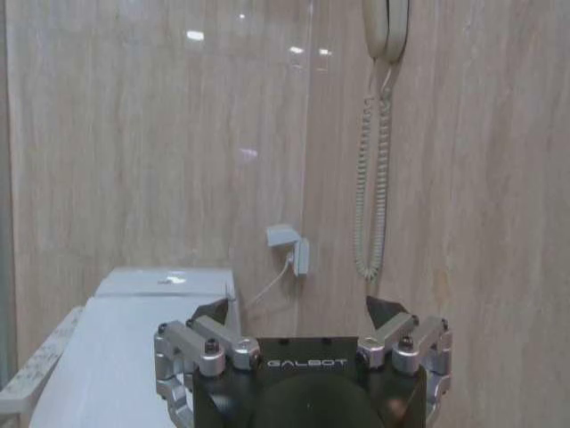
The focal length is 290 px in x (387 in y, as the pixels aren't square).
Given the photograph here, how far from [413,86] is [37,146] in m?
1.037

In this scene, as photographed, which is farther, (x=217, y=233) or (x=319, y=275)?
(x=217, y=233)

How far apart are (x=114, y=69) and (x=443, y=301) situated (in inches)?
39.01

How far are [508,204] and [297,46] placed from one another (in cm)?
84.9

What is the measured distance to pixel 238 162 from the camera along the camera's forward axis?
960mm

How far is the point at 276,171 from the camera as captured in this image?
0.979m

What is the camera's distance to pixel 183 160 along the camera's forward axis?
3.062 feet

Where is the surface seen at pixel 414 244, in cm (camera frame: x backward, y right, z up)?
(-36.3, 15.9, -2.0)

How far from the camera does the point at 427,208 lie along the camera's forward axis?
340mm

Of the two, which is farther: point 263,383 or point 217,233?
point 217,233

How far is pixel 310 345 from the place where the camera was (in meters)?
0.134

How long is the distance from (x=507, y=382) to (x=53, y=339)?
2.673 feet

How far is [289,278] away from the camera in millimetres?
1008

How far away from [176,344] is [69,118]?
3.270ft

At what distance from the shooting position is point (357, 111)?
56.2 cm

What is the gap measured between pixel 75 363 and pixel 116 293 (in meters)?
0.160

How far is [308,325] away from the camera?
85.7 centimetres

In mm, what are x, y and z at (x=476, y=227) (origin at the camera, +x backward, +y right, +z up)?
(-270, 177, -3)

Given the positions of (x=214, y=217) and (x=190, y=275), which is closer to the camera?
(x=190, y=275)

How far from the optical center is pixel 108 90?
879 millimetres

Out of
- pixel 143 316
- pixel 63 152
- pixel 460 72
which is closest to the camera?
pixel 460 72

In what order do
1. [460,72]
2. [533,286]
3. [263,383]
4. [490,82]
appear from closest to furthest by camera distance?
[263,383] < [533,286] < [490,82] < [460,72]

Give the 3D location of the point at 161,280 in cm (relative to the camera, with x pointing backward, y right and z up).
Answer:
(-76.6, -33.5, -11.4)
